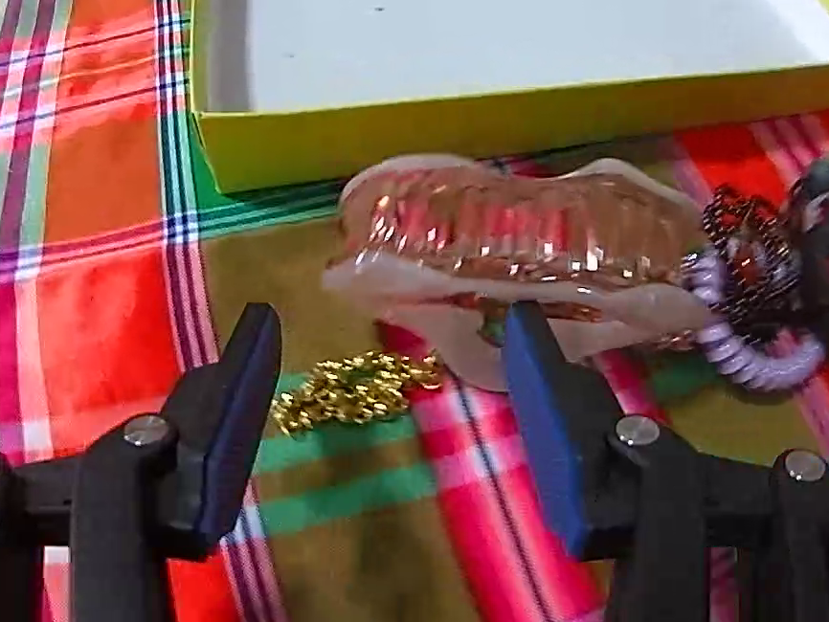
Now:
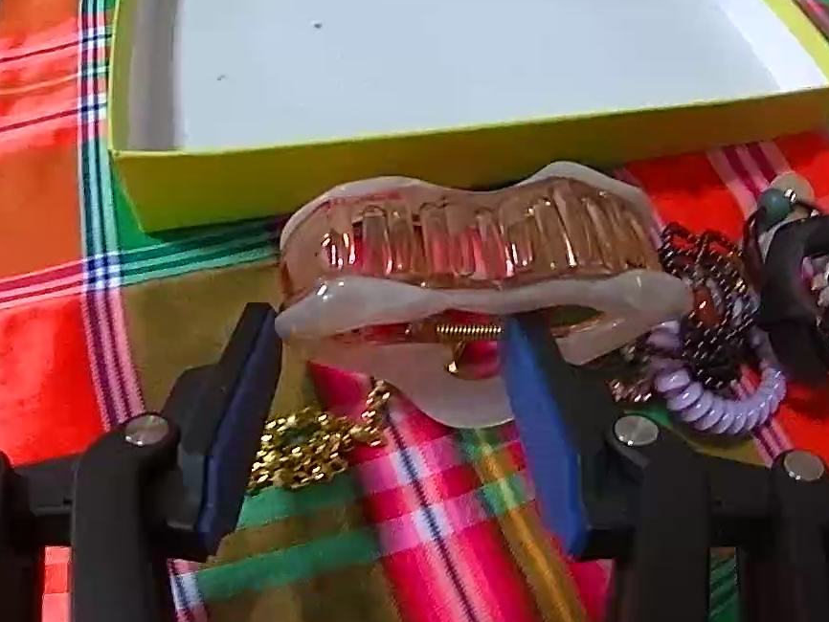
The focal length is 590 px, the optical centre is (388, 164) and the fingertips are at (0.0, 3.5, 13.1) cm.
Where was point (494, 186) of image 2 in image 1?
[546, 150]
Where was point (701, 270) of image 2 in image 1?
[747, 230]
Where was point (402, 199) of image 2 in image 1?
[447, 181]
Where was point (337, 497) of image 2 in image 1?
[397, 433]
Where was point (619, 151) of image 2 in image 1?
[667, 119]
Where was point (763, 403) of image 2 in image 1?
[803, 362]
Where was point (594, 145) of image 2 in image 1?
[644, 112]
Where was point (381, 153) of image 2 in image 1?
[439, 116]
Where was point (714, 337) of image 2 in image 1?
[755, 295]
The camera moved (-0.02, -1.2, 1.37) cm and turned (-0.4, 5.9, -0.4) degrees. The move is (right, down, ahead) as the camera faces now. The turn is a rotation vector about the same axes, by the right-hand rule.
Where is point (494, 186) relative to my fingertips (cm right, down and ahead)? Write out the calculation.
Same point in image 1: (546, 150)
Lens distortion: small
With the camera's turn undone = (546, 150) rotated by (0.4, -5.9, 0.4) degrees = (483, 147)
Disparity in y = 147 − 186 = -39 px
Pixels from centre = 147 − 164 = -17 px
Depth = (focal length × move down − pixels from centre × move ahead) ÷ disparity = (590 × (-1.2) − (-17) × 1.37) ÷ (-39) = (-708 − (-23.29)) ÷ (-39) = -684.71 ÷ (-39) = 17.6 cm
Right of the camera = (x − centre x) × depth ÷ focal length = (494 − 388) × 17.6 ÷ 590 = 3.2 cm
Down from the camera = (y − centre y) × depth ÷ focal length = (186 − 164) × 17.6 ÷ 590 = 0.7 cm
Offset = (right, down, depth) − fingertips = (3.2, 0.7, 17.6) − (0.0, 3.5, 13.1) = (3.2, -2.8, 4.5) cm
Is that point where the fingertips would close? no
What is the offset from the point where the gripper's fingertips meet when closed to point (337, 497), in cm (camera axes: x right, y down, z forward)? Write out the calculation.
Same point in image 1: (397, 433)
Lens distortion: too large to triangulate
Depth by eye ≈ 12.1 cm
Right of the camera ≈ -1.2 cm
Down from the camera ≈ 7.7 cm
Offset = (right, down, depth) − fingertips = (-1.2, 7.7, 12.1) − (0.0, 3.5, 13.1) = (-1.2, 4.2, -1.0) cm
Is that point where the fingertips would close? no
